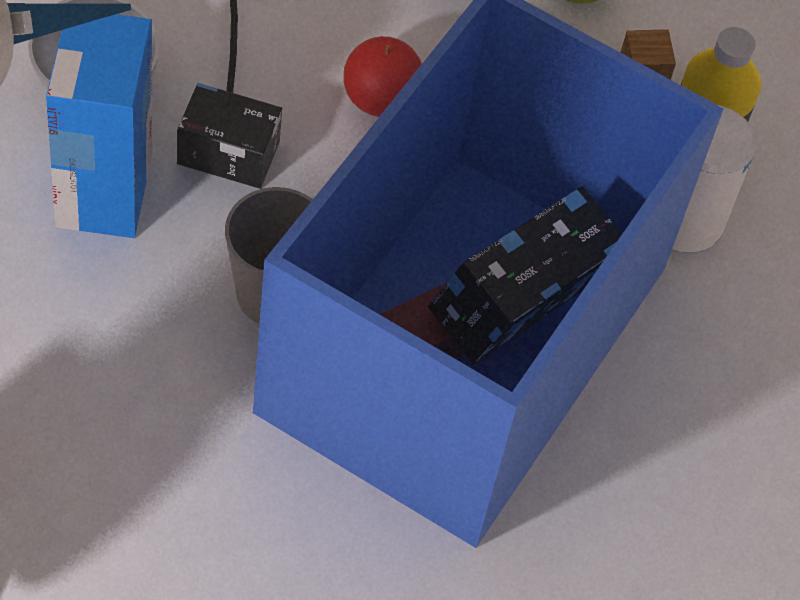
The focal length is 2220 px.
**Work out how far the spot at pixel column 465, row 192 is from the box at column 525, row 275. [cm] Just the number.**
20

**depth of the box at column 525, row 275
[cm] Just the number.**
164

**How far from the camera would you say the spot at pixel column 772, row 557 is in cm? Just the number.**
167

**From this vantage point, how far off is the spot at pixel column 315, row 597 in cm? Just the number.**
162

